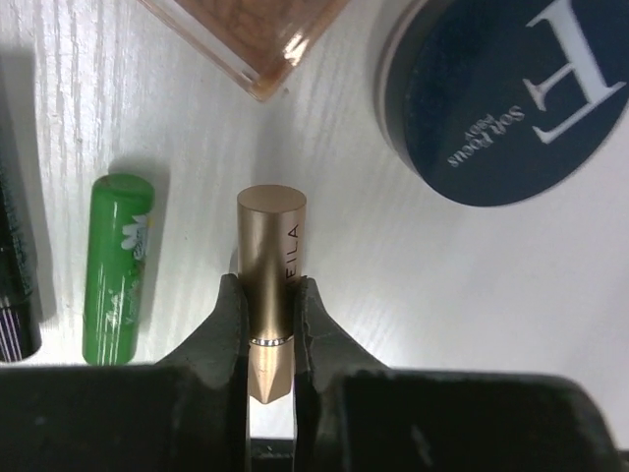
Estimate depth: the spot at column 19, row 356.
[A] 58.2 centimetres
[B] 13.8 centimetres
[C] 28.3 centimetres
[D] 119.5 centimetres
[B]
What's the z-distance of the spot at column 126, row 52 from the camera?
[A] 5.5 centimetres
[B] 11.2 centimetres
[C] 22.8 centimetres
[B]
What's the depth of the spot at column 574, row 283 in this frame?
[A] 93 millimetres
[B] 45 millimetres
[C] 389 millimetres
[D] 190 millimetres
[D]
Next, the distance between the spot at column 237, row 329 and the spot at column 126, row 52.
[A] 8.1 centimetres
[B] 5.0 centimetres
[A]
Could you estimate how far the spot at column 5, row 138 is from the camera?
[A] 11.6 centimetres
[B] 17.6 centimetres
[A]
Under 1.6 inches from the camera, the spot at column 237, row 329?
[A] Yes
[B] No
[B]
